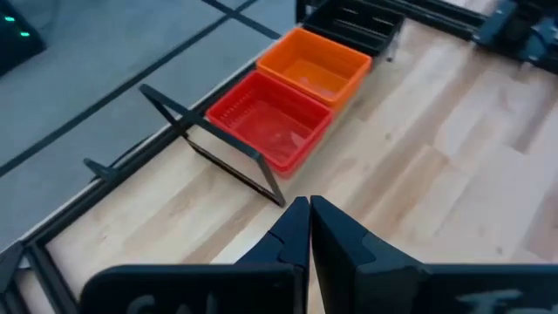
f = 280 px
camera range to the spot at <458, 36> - 62.5 centimeters
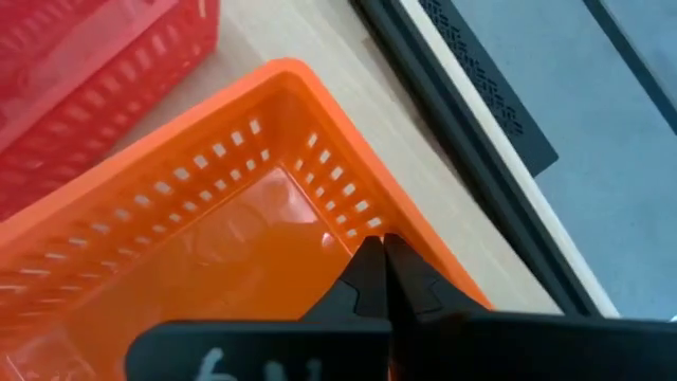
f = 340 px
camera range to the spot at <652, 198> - 126.8 centimeters
